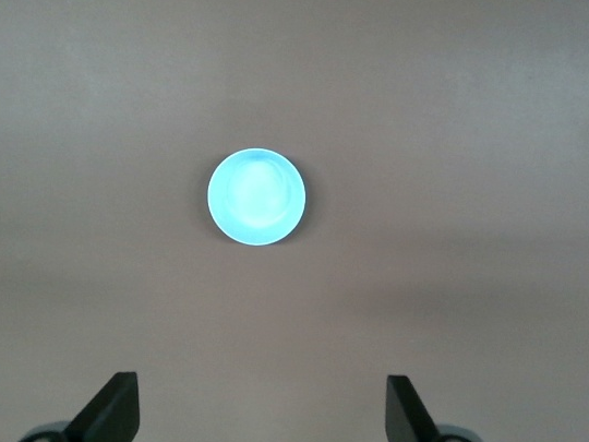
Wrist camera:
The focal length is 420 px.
Measured from the camera, the farther of the spot at pixel 182,14 and the spot at pixel 583,360 is the spot at pixel 583,360.
In the real scene, the spot at pixel 583,360 and the spot at pixel 336,248 are separated by 0.403m, point to point.
The spot at pixel 362,284 lies at roughly 0.583m from the camera.
The spot at pixel 336,248 lies at roughly 0.573m from the camera.
The estimated distance from the spot at pixel 337,390 to the spot at pixel 44,250 is 0.455m.
The spot at pixel 44,250 lies at roughly 0.567m from the camera.
